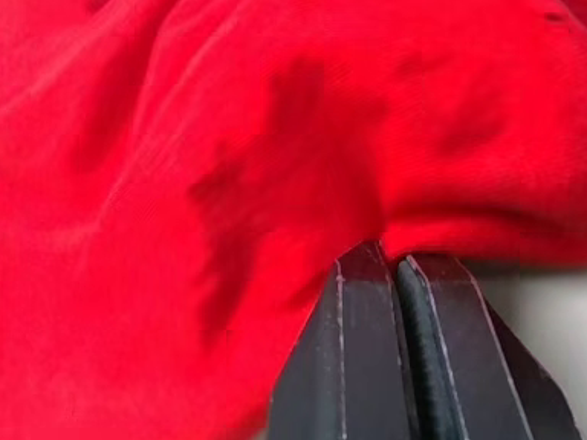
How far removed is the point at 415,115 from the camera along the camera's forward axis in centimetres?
9.2

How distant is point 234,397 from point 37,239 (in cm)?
7.6

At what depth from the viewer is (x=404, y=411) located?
60 mm

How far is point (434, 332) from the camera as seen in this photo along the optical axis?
0.070m

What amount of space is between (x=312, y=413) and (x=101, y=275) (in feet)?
0.249

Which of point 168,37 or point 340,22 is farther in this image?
point 168,37

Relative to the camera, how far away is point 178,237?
109 mm

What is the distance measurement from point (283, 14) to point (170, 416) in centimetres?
7.3

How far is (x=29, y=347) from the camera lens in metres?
0.139

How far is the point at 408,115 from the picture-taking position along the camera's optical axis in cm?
9.2

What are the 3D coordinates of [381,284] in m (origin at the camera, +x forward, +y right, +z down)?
(0.075, 0.011, 0.008)

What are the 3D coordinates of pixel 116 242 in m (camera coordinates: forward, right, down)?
(0.122, -0.035, 0.004)

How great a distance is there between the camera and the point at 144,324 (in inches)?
4.47

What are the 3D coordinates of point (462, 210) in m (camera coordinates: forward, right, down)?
(0.085, 0.024, -0.001)

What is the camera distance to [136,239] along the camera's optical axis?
0.117 m

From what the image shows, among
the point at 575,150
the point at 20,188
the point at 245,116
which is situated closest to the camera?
the point at 575,150

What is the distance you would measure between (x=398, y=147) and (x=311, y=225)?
20 mm

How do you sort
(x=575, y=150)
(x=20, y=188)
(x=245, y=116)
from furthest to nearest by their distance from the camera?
(x=20, y=188) > (x=245, y=116) > (x=575, y=150)

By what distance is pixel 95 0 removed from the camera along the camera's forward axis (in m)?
0.174

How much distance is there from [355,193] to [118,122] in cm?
7.0

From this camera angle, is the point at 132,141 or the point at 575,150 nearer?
the point at 575,150

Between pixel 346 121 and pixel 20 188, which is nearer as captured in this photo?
pixel 346 121

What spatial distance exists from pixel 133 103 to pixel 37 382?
66mm
